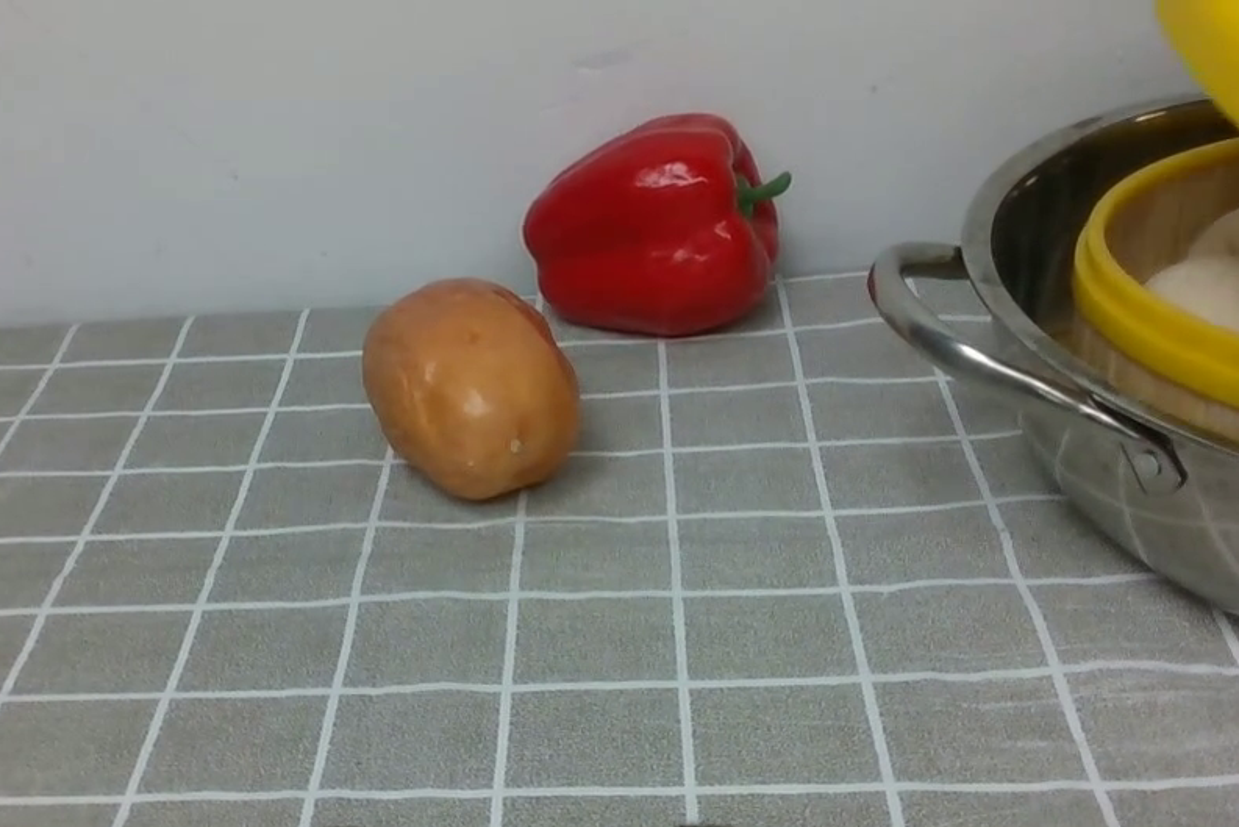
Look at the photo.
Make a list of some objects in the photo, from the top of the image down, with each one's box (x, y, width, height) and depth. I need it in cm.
- red bell pepper: [522, 113, 269, 223]; 49.3 cm
- brown potato: [362, 278, 218, 224]; 41.6 cm

